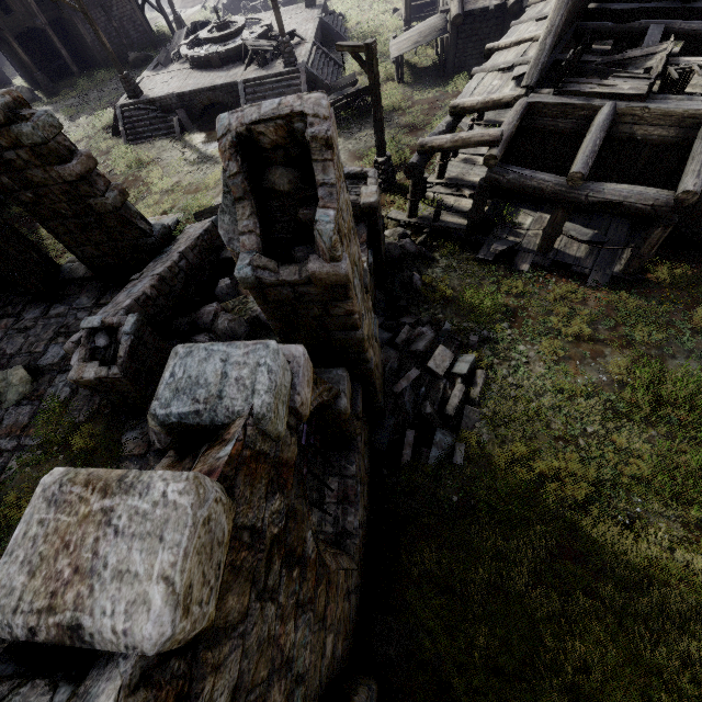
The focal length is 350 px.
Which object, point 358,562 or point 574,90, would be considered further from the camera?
point 574,90

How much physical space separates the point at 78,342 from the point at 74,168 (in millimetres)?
4299

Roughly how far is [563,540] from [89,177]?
13164 millimetres

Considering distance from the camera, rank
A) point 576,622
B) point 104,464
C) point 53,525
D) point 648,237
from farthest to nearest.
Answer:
point 648,237
point 104,464
point 576,622
point 53,525

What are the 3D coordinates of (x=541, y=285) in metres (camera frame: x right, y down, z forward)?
(5.53, -1.90, 10.20)

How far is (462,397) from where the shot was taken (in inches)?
323

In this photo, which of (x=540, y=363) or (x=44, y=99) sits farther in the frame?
(x=44, y=99)

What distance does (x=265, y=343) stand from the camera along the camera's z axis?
8.35 ft

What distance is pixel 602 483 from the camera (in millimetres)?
6668

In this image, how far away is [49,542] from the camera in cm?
152

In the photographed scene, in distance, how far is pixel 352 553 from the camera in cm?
527

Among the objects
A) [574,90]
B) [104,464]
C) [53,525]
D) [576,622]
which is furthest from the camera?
[574,90]

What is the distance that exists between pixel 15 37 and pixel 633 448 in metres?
49.5

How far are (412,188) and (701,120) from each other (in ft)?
23.6

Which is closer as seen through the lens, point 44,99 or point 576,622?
point 576,622

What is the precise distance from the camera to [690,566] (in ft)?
17.6

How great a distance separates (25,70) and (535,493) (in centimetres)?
4835

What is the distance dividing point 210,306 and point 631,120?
39.6 feet

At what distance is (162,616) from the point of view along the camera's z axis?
51.0 inches

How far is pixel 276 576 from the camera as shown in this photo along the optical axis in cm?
246

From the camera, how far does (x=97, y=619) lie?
4.31 feet

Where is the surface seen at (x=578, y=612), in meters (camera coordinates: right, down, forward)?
(3.08, 3.53, 4.74)

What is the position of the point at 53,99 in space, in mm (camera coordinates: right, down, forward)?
(-24167, -20429, 28484)
